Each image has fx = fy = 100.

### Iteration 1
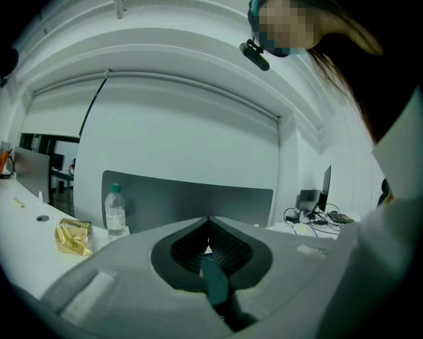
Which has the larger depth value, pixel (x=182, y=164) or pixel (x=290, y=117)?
Pixel (x=290, y=117), by depth.

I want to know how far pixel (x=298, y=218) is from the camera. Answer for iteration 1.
Roughly 20.6 inches.


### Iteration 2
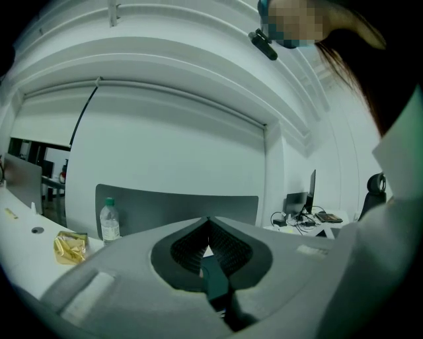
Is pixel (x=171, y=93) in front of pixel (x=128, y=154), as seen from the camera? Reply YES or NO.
NO

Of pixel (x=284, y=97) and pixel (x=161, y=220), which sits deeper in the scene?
The farther one is pixel (x=284, y=97).

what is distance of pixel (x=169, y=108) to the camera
Looks like 26.7 inches.

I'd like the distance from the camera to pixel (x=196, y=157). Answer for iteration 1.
26.3 inches or so.


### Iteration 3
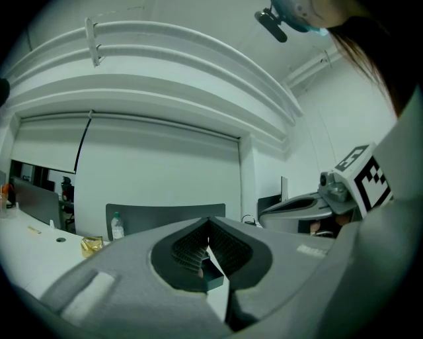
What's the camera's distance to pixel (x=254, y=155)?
Its depth is about 45.1 inches.

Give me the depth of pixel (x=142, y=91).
The camera is 27.0 inches from pixel (x=142, y=91).

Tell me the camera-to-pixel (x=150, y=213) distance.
It's about 20.2 inches away.

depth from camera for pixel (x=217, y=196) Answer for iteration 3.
That's 41.8 inches.

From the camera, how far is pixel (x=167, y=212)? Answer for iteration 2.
14.2 inches.

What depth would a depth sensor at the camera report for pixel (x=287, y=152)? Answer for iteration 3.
Depth: 65.2 inches.

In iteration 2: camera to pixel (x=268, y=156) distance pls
The depth is 40.5 inches.

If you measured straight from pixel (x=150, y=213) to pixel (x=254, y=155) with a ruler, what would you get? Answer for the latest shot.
About 46.0 inches.

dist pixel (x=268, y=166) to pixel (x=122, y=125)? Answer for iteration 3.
Around 71.2 inches.

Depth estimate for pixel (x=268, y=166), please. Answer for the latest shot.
I'd estimate 52.0 inches.

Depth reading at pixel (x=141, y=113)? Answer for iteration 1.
21.8 inches from the camera.

